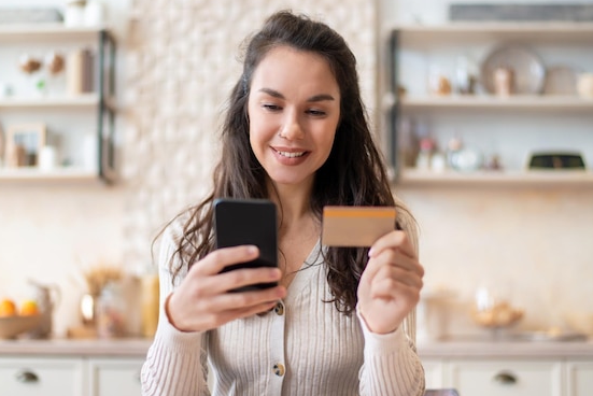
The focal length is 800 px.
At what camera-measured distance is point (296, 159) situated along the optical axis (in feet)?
5.09

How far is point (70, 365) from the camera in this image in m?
3.10

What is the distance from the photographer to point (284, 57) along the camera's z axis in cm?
161

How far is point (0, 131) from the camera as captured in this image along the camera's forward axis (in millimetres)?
3673

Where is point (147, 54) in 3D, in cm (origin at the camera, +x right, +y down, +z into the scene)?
(-69, -66, 370)

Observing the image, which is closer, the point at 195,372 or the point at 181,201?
the point at 195,372

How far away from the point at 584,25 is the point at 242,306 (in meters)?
2.77

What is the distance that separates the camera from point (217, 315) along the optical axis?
1.28 m

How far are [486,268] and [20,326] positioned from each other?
2.03 meters

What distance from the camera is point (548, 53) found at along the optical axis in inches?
146

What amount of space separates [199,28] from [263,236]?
2.59m

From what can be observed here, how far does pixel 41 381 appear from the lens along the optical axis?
3094mm

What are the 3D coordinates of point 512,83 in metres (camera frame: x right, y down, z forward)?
(0.97, -0.51, 3.59)

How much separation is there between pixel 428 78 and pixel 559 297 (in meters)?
1.16

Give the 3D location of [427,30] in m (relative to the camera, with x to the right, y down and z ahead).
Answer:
(0.58, -0.74, 3.55)

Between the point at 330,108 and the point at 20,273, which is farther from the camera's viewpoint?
the point at 20,273

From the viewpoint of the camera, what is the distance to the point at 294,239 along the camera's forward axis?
174cm

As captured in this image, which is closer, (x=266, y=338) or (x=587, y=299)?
(x=266, y=338)

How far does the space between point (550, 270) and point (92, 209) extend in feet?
6.94

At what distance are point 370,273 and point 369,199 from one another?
1.27 ft

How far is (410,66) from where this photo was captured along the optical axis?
3716 mm
